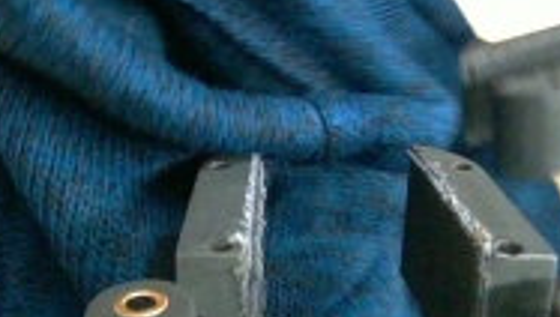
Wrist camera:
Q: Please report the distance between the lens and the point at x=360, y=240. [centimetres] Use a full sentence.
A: The estimated depth of the point at x=360, y=240 from the camera is 12.4 centimetres.
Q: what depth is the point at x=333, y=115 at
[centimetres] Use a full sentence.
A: From the lens, the point at x=333, y=115 is about 11.7 centimetres away.
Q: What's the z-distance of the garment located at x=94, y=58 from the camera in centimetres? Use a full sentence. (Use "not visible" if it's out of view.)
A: From the viewpoint of this photo, the garment located at x=94, y=58 is 9.3 centimetres away.
